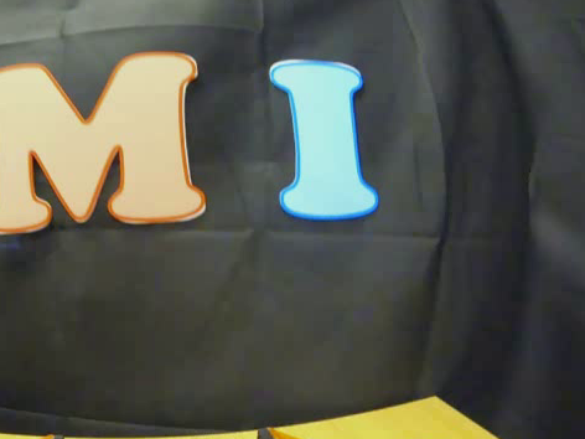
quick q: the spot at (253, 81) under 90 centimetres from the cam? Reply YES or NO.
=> YES.
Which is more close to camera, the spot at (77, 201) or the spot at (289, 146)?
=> spot at (77, 201)
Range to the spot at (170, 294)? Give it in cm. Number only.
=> 61.1
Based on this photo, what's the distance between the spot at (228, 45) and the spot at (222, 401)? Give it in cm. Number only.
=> 68.9
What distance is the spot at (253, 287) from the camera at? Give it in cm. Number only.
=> 64.3
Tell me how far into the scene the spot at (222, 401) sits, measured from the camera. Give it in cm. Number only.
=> 62.2
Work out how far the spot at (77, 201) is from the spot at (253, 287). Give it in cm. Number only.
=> 31.9
